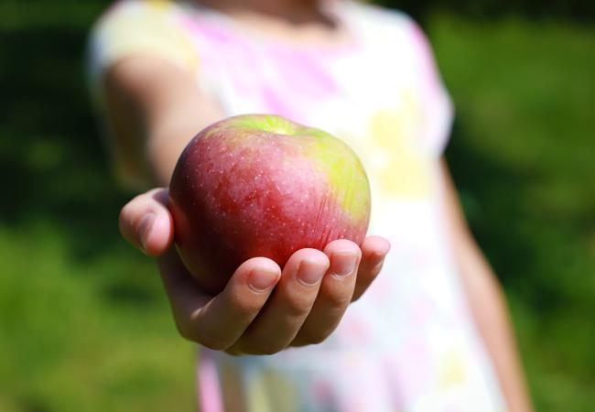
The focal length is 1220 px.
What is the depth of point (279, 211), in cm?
47.1
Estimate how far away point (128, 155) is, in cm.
66.3
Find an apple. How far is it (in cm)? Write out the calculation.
Location: (263, 195)
Opposite edges: (173, 217), (363, 171)
Apparent span = √((363 - 173)² + (217 - 171)²) = 195 px
Real span ≈ 7.6 cm
Distance = focal length · real span / apparent span = 1220 · 7.6 / 195 = 47.5 cm
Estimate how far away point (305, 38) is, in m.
0.704
